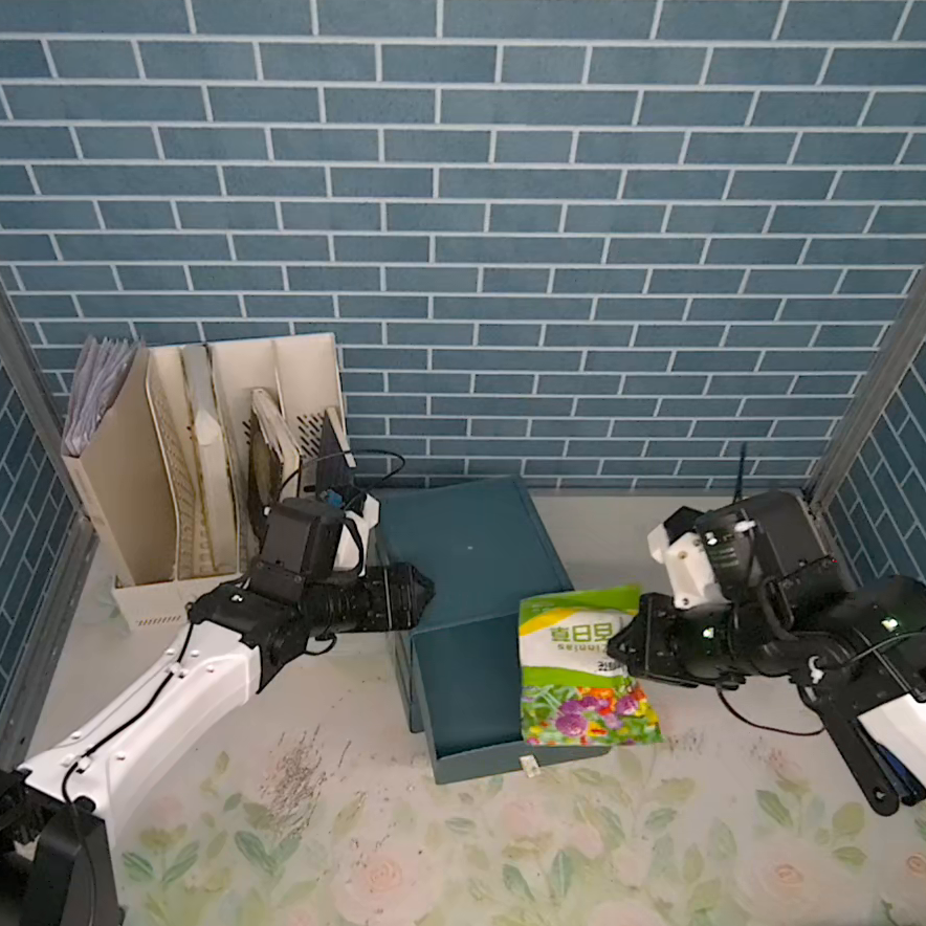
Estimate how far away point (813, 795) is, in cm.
92.8
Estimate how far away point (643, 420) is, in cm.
116.3
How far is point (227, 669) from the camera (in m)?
0.562
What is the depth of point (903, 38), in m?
0.789
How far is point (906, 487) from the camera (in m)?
1.070
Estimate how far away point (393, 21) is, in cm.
77.4
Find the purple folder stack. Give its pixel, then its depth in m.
(102, 370), 0.951 m
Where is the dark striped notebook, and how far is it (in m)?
(315, 432), 1.175 m
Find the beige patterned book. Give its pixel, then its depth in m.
(274, 448), 0.986 m
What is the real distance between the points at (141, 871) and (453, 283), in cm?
80.2
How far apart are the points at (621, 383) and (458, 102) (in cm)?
44.9
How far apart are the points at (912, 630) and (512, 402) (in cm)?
74.7
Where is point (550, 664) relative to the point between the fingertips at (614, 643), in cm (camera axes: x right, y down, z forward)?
-5.9, 2.0, 0.3
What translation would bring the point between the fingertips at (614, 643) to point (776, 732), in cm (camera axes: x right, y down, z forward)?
8.4, 5.0, -14.4
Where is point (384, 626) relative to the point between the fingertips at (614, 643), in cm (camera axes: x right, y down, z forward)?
-21.3, -1.3, 3.3
